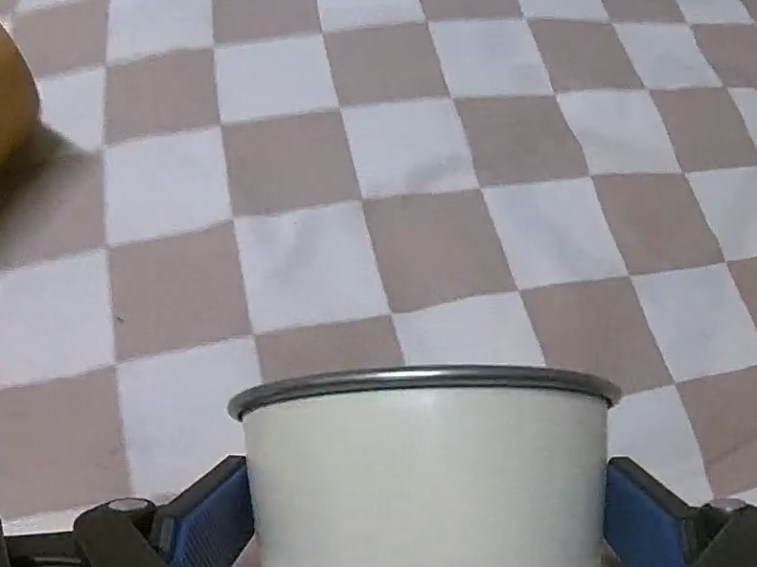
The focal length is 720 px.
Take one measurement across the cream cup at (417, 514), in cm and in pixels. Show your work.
Physical span ≈ 6.2 cm
Endpoints: (254, 509), (603, 521)
Apparent span = sqrt((603 - 254)^2 + (521 - 509)^2) = 349 px
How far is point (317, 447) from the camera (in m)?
0.111
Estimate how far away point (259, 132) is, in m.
0.225
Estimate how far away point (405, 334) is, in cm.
20.4
